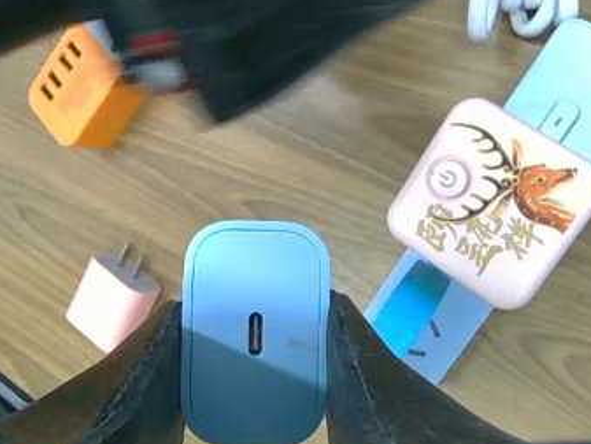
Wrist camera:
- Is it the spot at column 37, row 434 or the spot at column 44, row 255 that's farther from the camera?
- The spot at column 44, row 255.
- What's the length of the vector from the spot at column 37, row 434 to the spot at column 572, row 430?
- 276 millimetres.
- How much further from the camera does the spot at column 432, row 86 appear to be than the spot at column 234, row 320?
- 197 millimetres.
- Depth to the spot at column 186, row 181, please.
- 392 millimetres.
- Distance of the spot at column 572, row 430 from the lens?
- 301 millimetres.
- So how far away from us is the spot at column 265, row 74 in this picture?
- 184 millimetres.
